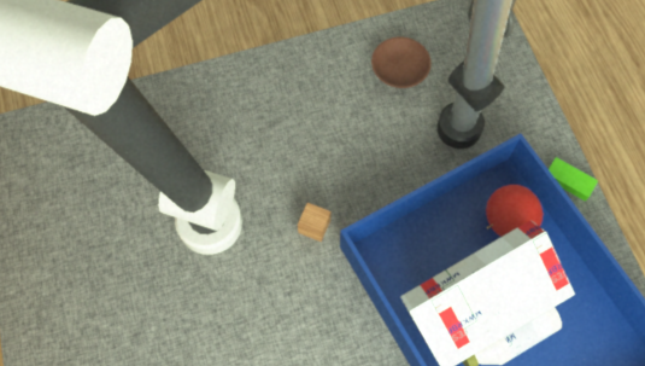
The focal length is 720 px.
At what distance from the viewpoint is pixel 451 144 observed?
43.25 inches

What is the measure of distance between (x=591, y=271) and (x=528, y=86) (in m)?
0.31

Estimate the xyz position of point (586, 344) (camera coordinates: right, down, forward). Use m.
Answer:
(0.362, 0.221, 0.995)

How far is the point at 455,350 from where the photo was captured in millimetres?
916

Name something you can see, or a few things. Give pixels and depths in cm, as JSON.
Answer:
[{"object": "cube", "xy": [314, 222], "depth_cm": 102.8}, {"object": "block", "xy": [573, 179], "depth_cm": 107.2}, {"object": "bowl", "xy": [400, 62], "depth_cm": 116.5}, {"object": "box", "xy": [488, 295], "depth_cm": 90.0}]

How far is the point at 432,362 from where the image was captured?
987 millimetres

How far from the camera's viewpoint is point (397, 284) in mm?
1028

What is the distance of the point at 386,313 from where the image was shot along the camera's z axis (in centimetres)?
96.4

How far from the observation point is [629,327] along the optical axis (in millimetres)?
1003

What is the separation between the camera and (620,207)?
1.75 meters

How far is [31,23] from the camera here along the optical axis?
486 millimetres

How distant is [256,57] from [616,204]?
1040mm

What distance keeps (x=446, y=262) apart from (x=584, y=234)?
0.631 ft

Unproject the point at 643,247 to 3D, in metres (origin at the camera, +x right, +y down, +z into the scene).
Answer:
(0.761, 0.151, 1.714)
